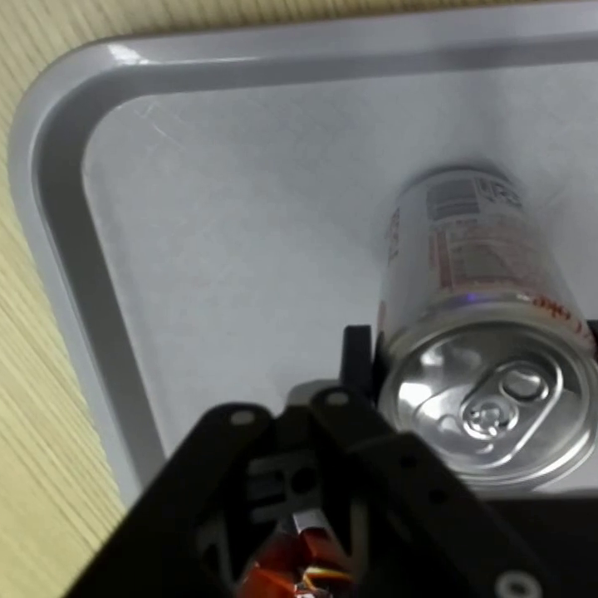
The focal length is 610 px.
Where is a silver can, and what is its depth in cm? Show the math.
Location: (492, 389)
Edges: (385, 382), (566, 290)
Size in pixels = √((566 − 385)² + (382 − 290)²) = 203 px
True size ≈ 5.0 cm
Depth = focal length × true size ÷ size in pixels = 610 × 5.0 ÷ 203 = 15.0 cm
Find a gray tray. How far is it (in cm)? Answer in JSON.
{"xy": [218, 150], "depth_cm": 22.0}
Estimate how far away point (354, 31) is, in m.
0.187
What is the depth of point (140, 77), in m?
0.200
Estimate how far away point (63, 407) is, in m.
0.275
